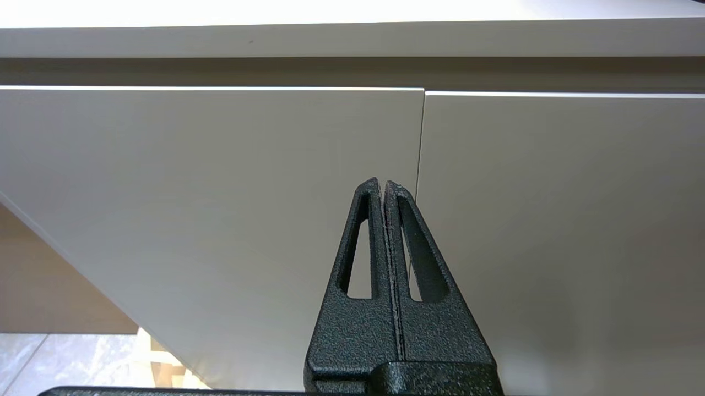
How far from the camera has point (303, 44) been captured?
0.255m

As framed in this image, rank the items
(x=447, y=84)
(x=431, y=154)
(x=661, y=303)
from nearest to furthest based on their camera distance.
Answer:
(x=447, y=84) < (x=431, y=154) < (x=661, y=303)

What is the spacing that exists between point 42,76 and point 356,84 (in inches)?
10.70

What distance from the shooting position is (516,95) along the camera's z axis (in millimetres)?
260

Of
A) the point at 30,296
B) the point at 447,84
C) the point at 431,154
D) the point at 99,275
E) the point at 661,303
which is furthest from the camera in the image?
the point at 30,296

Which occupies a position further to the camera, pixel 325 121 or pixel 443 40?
pixel 325 121

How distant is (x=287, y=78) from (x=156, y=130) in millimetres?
141

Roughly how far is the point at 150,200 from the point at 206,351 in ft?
1.418

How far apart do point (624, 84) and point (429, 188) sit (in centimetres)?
16.1

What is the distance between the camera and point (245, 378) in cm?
78.5

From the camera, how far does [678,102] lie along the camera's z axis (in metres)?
0.247

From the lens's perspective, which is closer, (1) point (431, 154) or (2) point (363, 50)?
(2) point (363, 50)

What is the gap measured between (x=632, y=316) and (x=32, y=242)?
1093 mm

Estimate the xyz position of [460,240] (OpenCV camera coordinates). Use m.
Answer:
(0.111, 0.038, 0.370)

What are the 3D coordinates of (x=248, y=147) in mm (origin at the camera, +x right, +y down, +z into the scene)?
(-95, -51, 323)

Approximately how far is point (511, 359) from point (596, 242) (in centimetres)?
28.5

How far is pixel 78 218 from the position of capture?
17.26 inches

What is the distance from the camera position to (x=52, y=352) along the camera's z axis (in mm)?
1036

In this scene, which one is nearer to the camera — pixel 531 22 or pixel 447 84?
pixel 531 22

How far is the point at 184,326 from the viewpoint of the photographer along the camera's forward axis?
2.061ft

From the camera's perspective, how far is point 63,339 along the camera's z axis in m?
1.060

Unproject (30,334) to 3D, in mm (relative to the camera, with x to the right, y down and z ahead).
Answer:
(-984, 400, 1082)

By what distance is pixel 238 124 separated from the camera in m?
0.308
